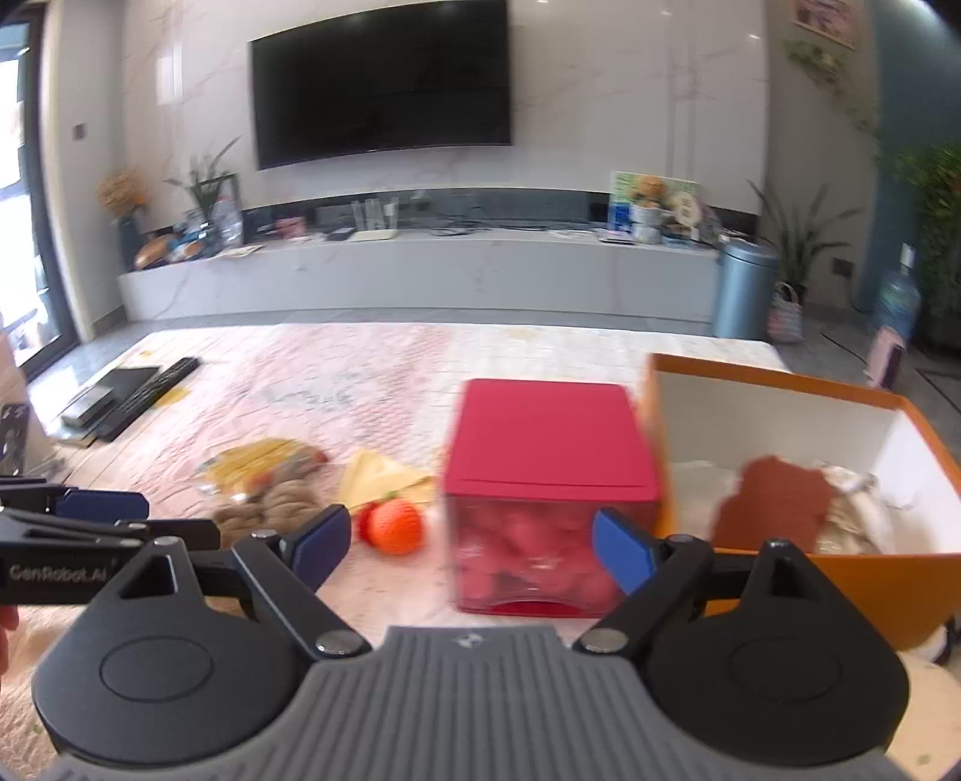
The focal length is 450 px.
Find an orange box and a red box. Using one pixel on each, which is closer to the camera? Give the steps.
Orange box: pixel (728, 416), depth ≈ 35.6 cm
Red box: pixel (539, 454), depth ≈ 24.8 cm
Compare the depths: 24.8 < 35.6
Closer: red box
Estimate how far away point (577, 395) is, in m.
0.30
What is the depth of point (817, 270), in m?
1.73
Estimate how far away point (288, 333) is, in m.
0.69
